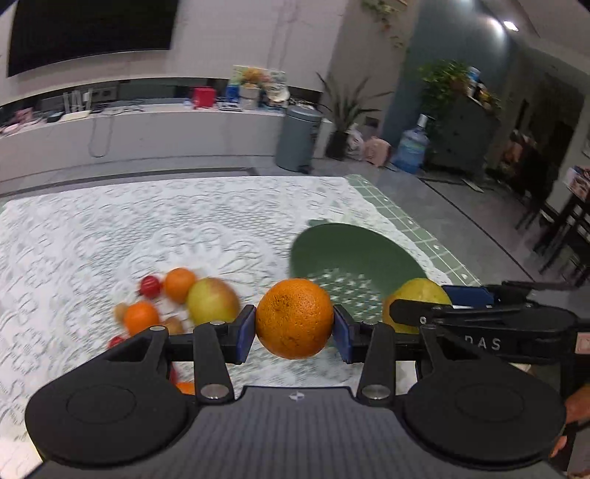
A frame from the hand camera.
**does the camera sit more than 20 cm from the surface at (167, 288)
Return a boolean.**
true

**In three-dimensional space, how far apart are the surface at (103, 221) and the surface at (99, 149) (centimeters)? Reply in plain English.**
About 134.7 cm.

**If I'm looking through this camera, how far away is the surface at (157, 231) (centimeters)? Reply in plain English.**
Estimated at 42.5 cm.

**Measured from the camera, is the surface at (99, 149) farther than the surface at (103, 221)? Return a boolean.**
true

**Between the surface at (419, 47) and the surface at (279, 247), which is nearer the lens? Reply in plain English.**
The surface at (279, 247) sits closer.

